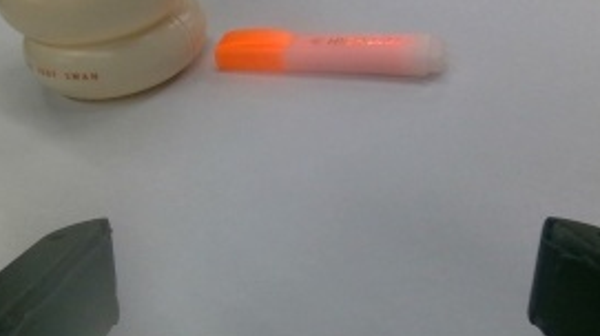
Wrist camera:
Q: Ignore everything else; how wide is the orange highlighter?
A: About 19 millimeters.
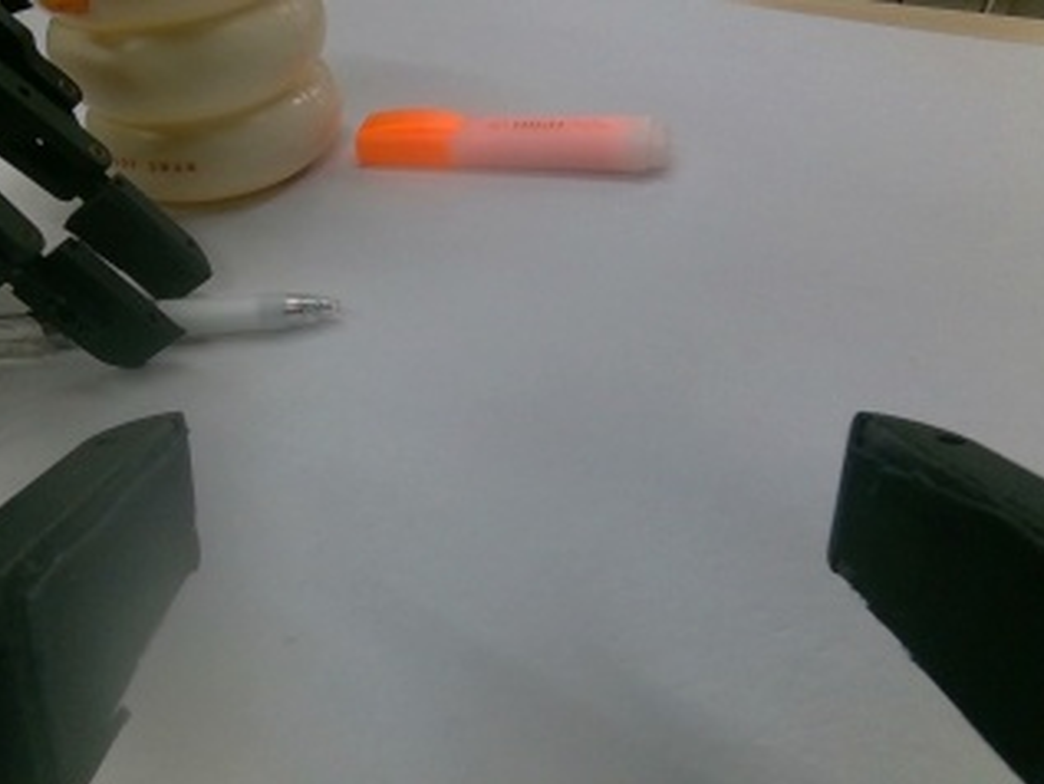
Q: Ignore everything else; how wide is the highlighter?
A: About 20 millimeters.
